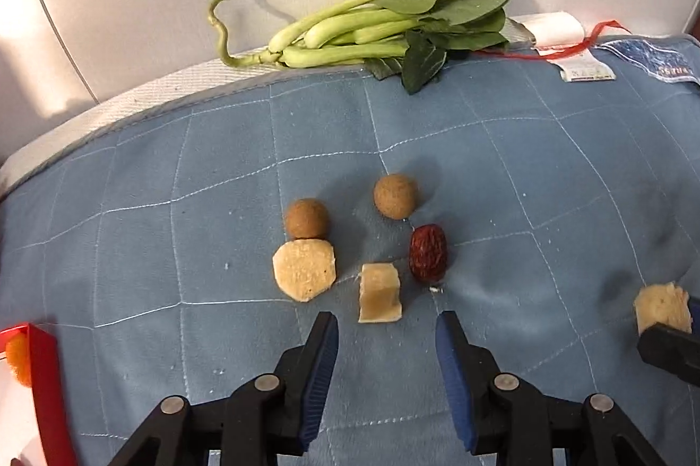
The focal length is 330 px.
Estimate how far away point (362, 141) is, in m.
0.188
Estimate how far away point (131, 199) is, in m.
0.165
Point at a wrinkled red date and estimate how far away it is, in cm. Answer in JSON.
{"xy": [427, 251], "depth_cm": 14.8}
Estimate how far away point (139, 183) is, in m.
0.170
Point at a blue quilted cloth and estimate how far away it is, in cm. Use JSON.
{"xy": [568, 196], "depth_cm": 17.2}
